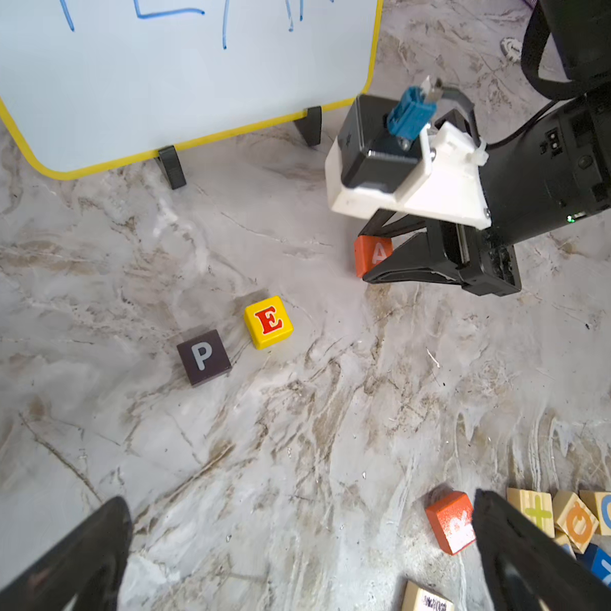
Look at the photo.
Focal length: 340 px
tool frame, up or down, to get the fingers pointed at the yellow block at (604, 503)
down
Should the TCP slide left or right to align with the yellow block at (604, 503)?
right
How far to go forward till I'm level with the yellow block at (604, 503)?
approximately 12.3 centimetres
